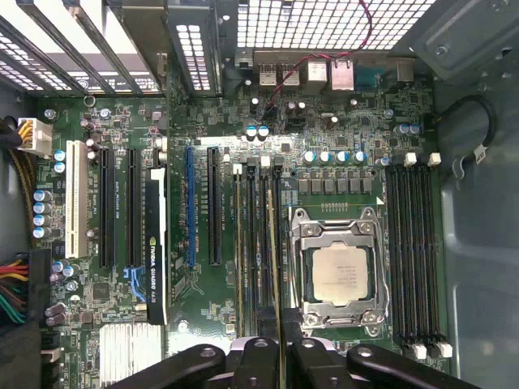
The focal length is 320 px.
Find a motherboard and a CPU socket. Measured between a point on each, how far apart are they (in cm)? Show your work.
Motherboard: at (215, 222), depth ≈ 24.2 cm
CPU socket: at (339, 289), depth ≈ 24.7 cm
Gap across the image ≈ 10.8 cm
Depth gap = 24.7 - 24.2 = 0.5 cm
Straight-line distance = √(gap across the image² + depth gap²) = √(10.8² + 0.5²) = 10.8 cm
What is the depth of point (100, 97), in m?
0.25
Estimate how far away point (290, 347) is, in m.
0.12
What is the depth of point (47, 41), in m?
0.17
